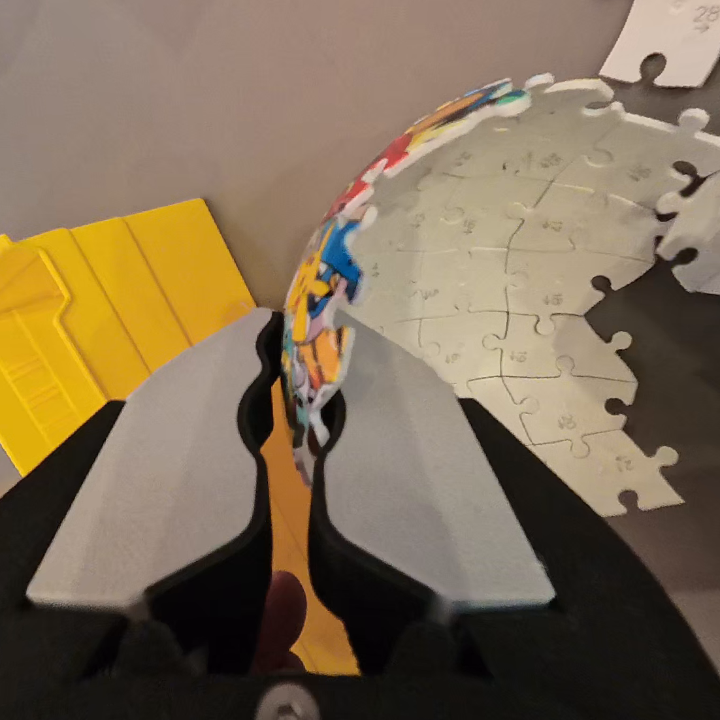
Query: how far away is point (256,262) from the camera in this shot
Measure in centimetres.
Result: ~26 cm
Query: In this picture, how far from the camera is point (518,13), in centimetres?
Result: ~15 cm
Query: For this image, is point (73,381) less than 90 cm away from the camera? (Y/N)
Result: Y
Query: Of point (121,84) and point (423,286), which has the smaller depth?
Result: point (423,286)
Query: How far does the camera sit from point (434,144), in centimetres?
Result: ~10 cm
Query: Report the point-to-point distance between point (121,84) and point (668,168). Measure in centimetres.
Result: ~24 cm
